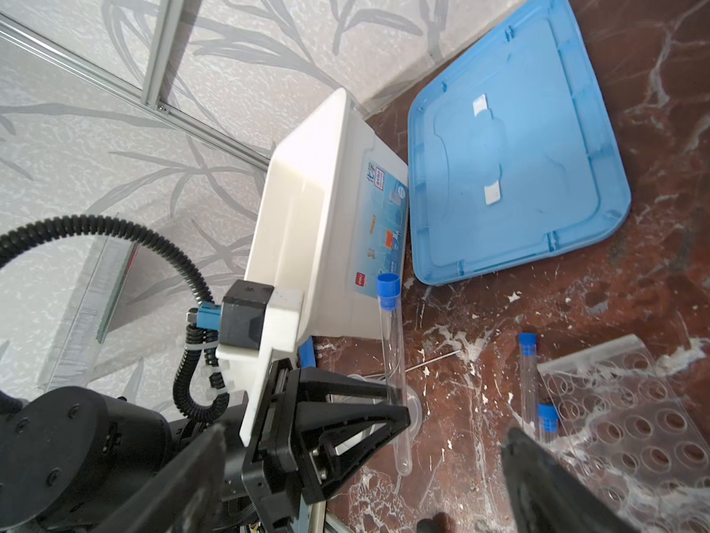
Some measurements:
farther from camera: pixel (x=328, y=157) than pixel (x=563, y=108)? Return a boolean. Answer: true
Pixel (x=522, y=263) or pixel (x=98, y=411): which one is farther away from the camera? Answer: Pixel (x=522, y=263) is further.
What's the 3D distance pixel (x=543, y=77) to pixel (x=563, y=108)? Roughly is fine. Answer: approx 2 inches
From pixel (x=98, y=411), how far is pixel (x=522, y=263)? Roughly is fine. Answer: Around 14 inches.
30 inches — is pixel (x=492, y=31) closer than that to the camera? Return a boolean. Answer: true
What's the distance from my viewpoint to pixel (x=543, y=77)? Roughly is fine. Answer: Around 14 inches.
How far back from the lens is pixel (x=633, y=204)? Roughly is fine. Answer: Its depth is about 11 inches.
